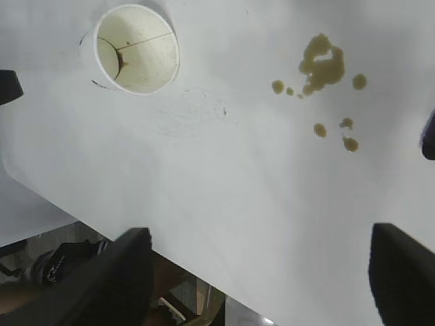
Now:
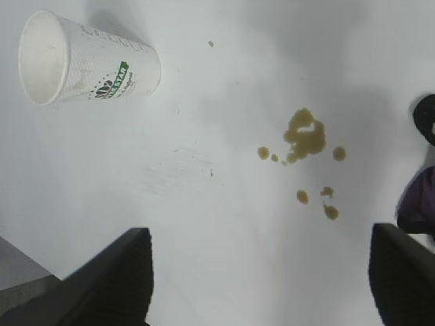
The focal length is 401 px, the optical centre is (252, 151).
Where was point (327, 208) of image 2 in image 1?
[346, 140]
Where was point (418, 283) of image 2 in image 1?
on the gripper
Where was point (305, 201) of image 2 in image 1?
[323, 134]
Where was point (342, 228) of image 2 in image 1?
[363, 160]
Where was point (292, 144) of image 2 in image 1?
[308, 75]
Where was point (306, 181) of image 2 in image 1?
[324, 114]
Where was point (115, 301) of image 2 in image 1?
on the gripper
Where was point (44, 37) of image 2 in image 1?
out of view
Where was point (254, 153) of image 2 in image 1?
[267, 88]
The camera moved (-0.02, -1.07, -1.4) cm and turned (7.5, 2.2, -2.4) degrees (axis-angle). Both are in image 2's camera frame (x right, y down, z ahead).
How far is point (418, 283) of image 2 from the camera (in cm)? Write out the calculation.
In image 1: it moves with the camera, so can't triangulate
Depth by eye ≈ 9.1 cm
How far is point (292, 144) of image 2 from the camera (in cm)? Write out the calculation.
In image 1: (308, 75)
Lens distortion: small
With the camera's turn undone = (308, 75) rotated by (-7.5, -2.2, 2.4) degrees = (294, 131)
Disparity in y = 131 - 144 = -13 px
Pixels from centre = 131 - 151 = -20 px
Depth = (focal length · move down - pixels from centre · move ahead) / disparity = (401 · (-1.07) - (-20) · (-1.4)) / (-13) = (-429.07 - 28) / (-13) = -457.07 / (-13) = 35.2 cm
